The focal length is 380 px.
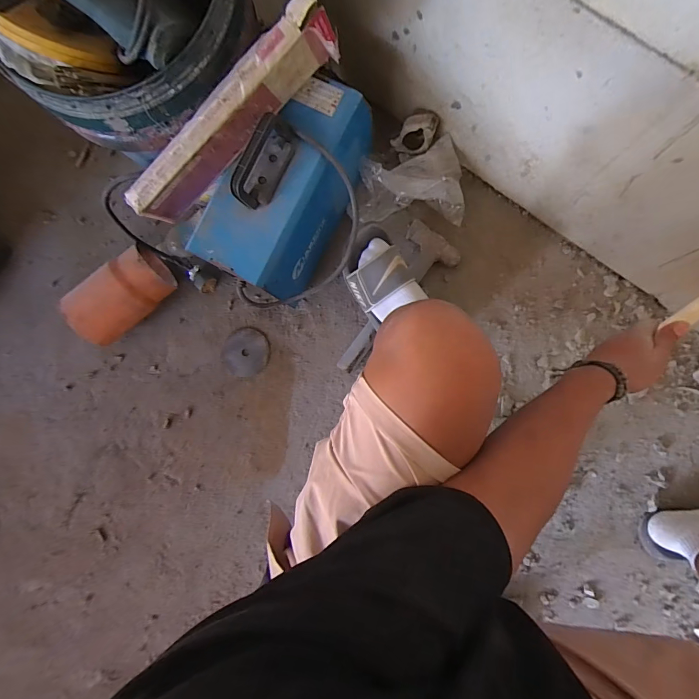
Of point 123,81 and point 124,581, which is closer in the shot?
point 123,81

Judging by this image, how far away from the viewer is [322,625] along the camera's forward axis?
18.3 centimetres

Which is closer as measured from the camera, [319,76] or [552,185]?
[319,76]

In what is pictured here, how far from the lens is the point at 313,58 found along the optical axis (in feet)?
1.605

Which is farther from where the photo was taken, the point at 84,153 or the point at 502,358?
the point at 84,153

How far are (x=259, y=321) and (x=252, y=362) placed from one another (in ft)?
0.270

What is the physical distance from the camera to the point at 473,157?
2.280ft

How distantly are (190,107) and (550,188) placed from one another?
55.8 cm

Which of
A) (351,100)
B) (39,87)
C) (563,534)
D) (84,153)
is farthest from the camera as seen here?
(84,153)

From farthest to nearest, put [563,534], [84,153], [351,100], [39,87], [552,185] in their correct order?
[84,153] → [563,534] → [552,185] → [351,100] → [39,87]

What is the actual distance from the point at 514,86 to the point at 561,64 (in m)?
0.072

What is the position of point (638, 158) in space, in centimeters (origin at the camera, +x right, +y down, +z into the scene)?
(36.6, -24.2, 48.4)

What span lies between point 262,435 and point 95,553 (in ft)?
1.198

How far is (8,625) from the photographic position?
676 mm

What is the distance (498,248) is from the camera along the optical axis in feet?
2.425

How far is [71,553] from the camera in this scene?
2.300ft

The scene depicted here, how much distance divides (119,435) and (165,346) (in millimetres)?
188

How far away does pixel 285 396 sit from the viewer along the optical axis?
0.741m

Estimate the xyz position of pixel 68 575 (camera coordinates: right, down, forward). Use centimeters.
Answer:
(-50.7, 40.9, 69.2)

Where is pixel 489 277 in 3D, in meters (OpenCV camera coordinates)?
(0.269, -0.139, 0.739)

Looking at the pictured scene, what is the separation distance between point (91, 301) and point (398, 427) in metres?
0.616

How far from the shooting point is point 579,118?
1.627 ft

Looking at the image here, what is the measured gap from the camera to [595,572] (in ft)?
2.269
